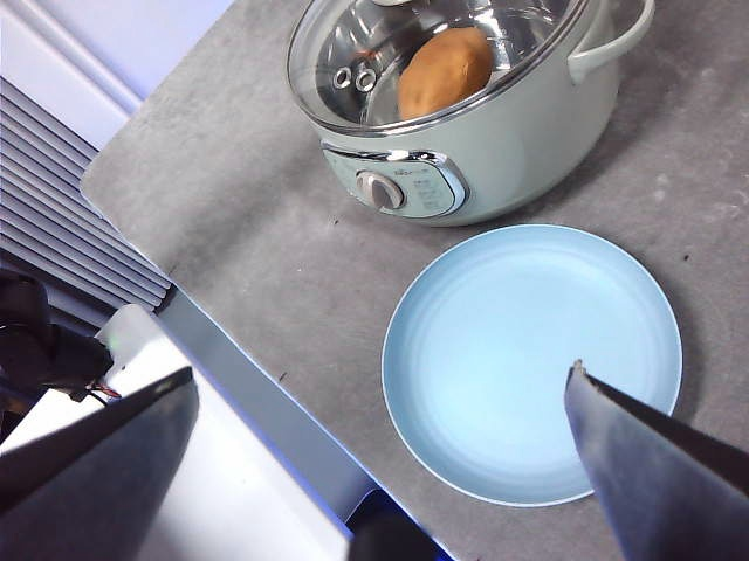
1. Would you say the end effector should go up or down, in its camera view, to point directly at the potato located at (445, 70)?
A) down
B) up
B
2. Is the potato located at (445, 70) right of the gripper or left of it?
A) right
B) left
A
3. How far should the end effector advance along its axis to be level with the potato located at (445, 70)?
A) 0.637 metres
B) 0.316 metres
B
